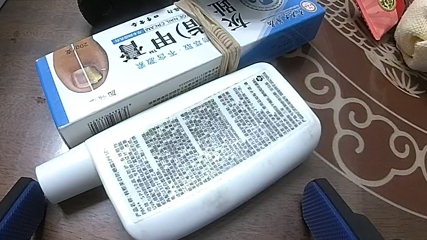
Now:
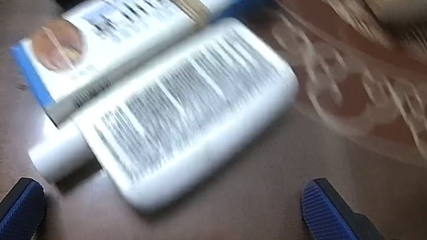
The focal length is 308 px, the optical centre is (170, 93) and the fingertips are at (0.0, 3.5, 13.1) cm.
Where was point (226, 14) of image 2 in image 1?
[256, 51]
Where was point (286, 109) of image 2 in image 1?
[306, 155]
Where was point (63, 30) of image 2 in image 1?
[88, 49]
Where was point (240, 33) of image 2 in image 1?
[268, 73]
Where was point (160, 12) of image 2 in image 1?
[190, 42]
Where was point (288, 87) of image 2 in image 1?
[311, 133]
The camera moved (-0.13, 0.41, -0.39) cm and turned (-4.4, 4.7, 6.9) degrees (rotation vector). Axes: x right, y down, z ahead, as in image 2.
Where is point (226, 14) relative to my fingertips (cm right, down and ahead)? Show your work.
In image 1: (256, 51)
Lens distortion: small
With the camera's turn undone = (256, 51) rotated by (4.4, -4.7, -6.9) degrees = (223, 19)
Shift in y = 19 - 14 = 5 px, too small to triangulate
Estimated depth: about 14.9 cm
Right of the camera: about 2.8 cm
Down from the camera: about -4.0 cm
From the fingertips = (right, down, depth) - fingertips = (2.8, -4.0, 14.9) - (0.0, 3.5, 13.1) = (2.8, -7.5, 1.8) cm
Between the fingers? no
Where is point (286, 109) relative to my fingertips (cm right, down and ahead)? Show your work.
In image 1: (306, 155)
Lens distortion: too large to triangulate
Estimated depth: about 13.9 cm
Right of the camera: about 5.5 cm
Down from the camera: about 0.7 cm
From the fingertips = (right, down, depth) - fingertips = (5.5, 0.7, 13.9) - (0.0, 3.5, 13.1) = (5.5, -2.8, 0.8) cm
Between the fingers? no
